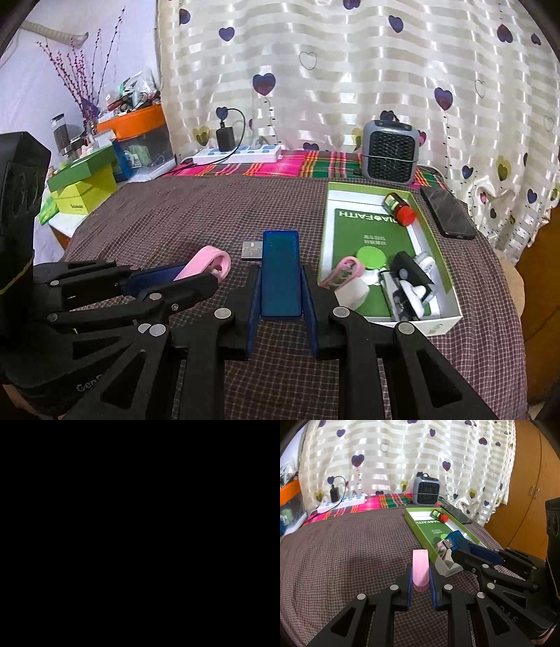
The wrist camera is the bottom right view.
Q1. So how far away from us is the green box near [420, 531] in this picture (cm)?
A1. 26.0

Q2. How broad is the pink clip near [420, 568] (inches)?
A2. 0.6

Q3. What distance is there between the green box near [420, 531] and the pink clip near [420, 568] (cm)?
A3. 16.3

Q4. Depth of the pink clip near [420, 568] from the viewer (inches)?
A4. 4.1

